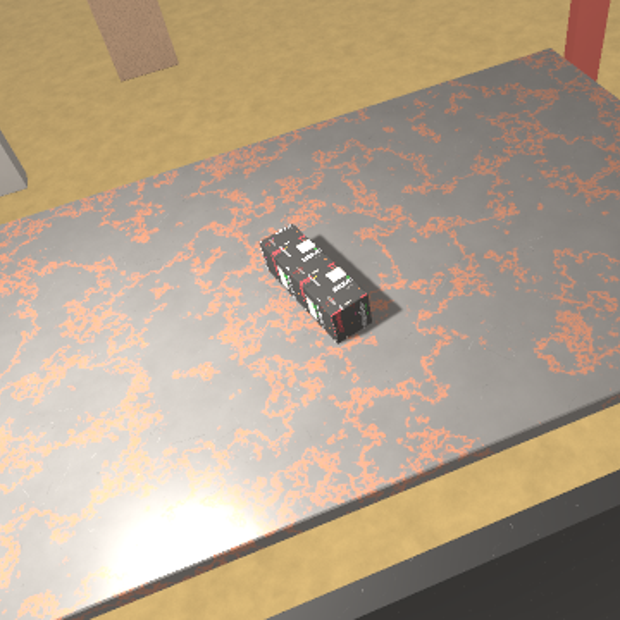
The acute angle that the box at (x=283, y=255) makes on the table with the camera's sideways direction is 57°.
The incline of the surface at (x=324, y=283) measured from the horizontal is 0°.
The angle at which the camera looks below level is 47°.
